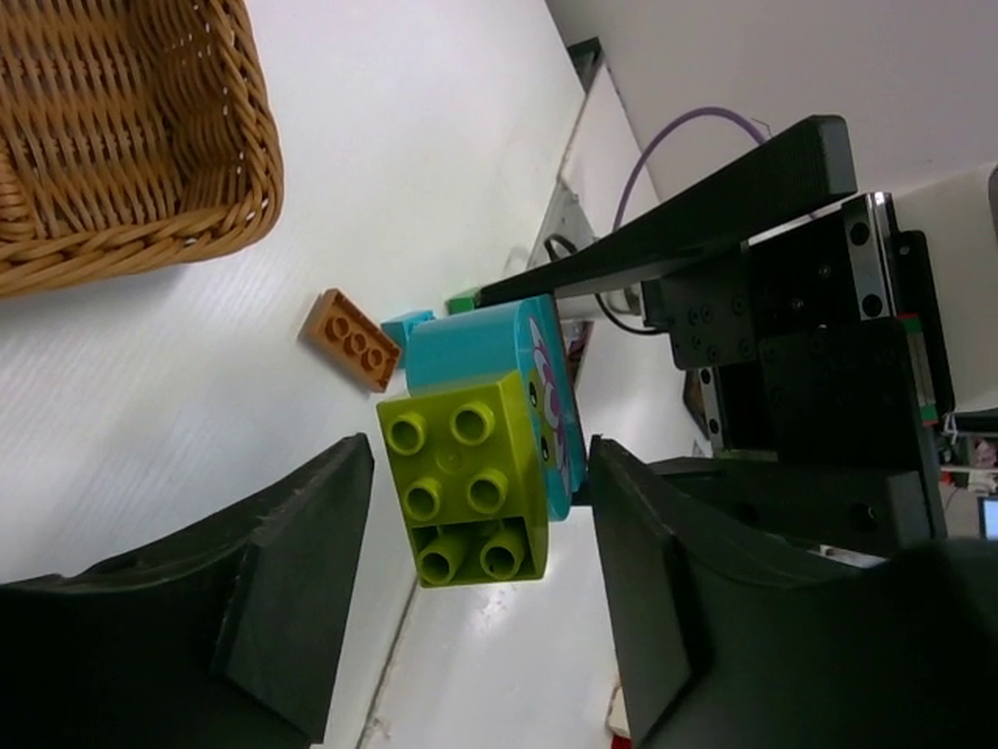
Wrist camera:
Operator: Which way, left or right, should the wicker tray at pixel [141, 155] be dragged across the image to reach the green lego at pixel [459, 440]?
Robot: right
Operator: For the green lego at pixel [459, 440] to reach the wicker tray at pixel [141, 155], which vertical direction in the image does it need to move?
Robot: up
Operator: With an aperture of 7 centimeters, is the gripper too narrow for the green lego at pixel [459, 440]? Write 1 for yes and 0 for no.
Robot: 0
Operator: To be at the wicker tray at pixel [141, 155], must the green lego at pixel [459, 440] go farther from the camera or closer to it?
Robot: farther
